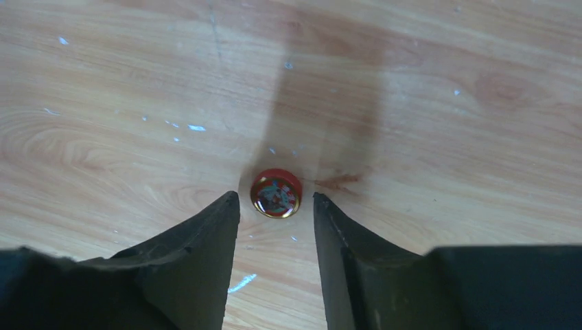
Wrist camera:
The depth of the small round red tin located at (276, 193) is 14.3 centimetres.
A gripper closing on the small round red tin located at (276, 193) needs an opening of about 2.6 centimetres.
